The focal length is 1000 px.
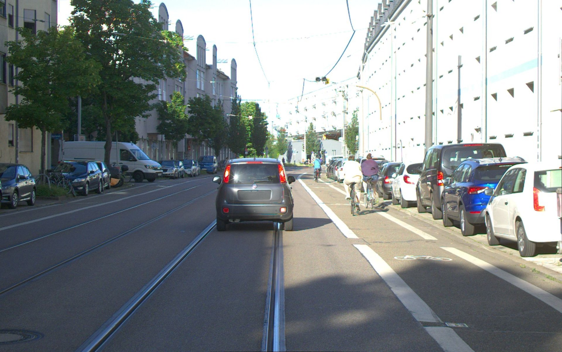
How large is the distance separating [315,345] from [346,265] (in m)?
6.07

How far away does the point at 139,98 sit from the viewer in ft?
183

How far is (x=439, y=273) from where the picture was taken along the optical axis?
13.3 metres

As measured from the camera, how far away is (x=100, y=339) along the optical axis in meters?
8.34

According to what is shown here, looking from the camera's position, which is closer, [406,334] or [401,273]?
[406,334]

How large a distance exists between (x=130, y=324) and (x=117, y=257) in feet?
19.2

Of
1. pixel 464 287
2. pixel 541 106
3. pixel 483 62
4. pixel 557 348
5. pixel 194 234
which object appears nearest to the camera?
pixel 557 348

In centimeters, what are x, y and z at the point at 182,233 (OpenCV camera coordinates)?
(-187, 118, 1946)

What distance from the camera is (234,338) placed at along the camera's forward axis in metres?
8.42

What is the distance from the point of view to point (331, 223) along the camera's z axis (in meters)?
23.4

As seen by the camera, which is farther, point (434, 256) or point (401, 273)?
point (434, 256)

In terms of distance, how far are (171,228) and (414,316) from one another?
38.9ft

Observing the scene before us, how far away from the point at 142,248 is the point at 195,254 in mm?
1053

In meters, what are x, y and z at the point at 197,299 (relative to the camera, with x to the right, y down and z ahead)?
(-0.87, 1.35, 10.76)

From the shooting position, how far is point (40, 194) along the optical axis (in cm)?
3480

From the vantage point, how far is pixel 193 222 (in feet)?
76.0

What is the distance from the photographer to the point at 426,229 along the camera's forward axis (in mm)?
21584

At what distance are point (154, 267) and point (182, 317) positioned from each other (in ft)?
13.9

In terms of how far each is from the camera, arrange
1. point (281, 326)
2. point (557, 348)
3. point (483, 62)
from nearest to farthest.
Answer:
point (557, 348) → point (281, 326) → point (483, 62)

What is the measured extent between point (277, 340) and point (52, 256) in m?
7.45

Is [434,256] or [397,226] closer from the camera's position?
[434,256]

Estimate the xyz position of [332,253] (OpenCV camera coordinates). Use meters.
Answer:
(0.85, 1.27, 15.93)

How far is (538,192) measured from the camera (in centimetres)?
1549
